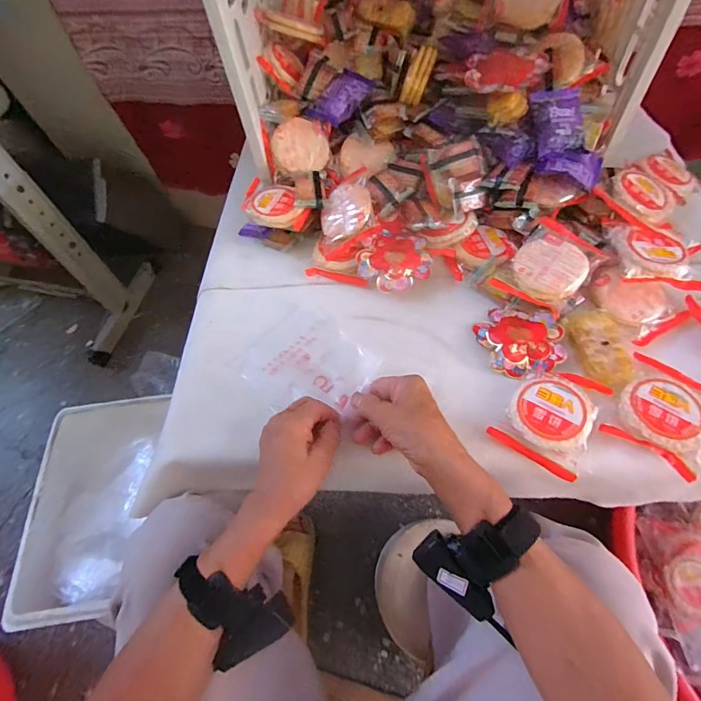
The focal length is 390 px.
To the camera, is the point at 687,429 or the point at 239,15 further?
the point at 239,15

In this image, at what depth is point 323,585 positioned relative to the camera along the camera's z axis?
2.558ft

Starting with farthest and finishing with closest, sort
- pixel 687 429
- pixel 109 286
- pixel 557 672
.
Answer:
pixel 109 286
pixel 687 429
pixel 557 672

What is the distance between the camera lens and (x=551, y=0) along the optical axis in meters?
0.464

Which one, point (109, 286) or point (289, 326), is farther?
point (109, 286)

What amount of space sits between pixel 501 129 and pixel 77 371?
1.086 m

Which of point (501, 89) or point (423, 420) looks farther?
point (501, 89)

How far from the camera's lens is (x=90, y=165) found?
882 millimetres

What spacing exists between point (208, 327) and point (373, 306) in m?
0.217

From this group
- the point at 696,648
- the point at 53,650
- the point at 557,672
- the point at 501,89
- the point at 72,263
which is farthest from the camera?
the point at 72,263

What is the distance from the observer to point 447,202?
514 millimetres

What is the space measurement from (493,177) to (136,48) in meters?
0.784

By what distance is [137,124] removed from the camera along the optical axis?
0.947m

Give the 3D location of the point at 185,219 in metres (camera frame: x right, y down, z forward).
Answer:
(-0.469, -0.373, 1.114)

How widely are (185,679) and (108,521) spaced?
44.9 centimetres

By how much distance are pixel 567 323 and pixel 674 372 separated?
114 mm

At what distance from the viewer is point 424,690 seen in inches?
14.76

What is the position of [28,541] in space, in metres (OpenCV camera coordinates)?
(-0.509, 0.302, 0.617)

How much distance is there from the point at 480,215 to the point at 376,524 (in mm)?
634

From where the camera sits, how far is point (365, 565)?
0.791m

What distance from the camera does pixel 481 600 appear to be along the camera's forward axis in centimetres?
31.1

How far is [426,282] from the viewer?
0.511 m

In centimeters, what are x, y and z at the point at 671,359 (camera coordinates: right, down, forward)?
(34.4, 1.0, 41.9)
